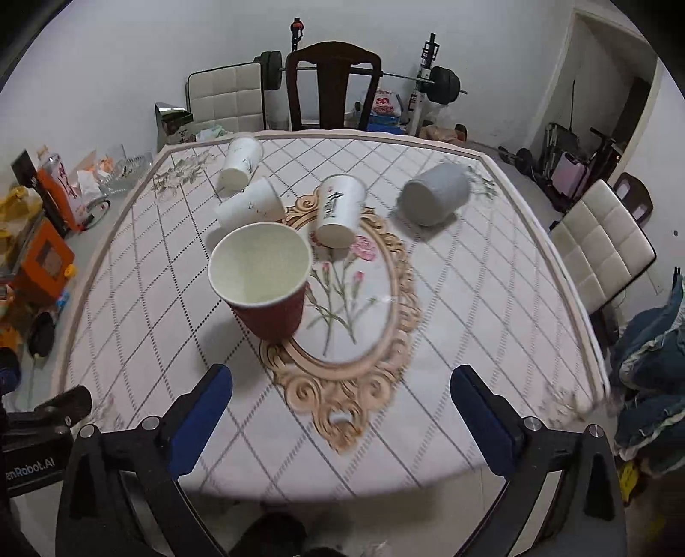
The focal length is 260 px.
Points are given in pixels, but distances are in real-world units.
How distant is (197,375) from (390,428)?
0.215m

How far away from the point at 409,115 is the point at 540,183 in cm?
159.9

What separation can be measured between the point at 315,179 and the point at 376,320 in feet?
0.942

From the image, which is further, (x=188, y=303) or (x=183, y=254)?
(x=183, y=254)

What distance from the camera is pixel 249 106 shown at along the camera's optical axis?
3.330ft

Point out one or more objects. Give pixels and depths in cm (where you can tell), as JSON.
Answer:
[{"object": "dark wooden chair", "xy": [334, 86], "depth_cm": 90.7}, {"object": "patterned tablecloth", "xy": [450, 309], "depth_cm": 32.3}, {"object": "red paper cup", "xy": [268, 283]}, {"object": "grey cup", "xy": [437, 195], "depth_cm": 34.0}]

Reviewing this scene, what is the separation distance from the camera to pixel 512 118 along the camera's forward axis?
1.880 metres

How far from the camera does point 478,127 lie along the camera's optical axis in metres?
2.035

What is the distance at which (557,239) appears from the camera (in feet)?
2.670

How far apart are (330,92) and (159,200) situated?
92.9 centimetres

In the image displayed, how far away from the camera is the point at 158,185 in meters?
0.429

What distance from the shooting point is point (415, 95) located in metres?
1.648

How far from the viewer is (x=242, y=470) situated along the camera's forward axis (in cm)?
20.3

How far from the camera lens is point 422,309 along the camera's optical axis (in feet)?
1.047

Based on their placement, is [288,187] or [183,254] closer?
[183,254]

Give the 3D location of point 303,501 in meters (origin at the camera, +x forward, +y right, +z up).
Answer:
(0.195, -0.036, -0.205)

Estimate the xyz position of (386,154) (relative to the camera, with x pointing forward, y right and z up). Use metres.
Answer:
(0.522, 0.101, 0.303)

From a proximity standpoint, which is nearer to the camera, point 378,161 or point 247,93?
point 378,161
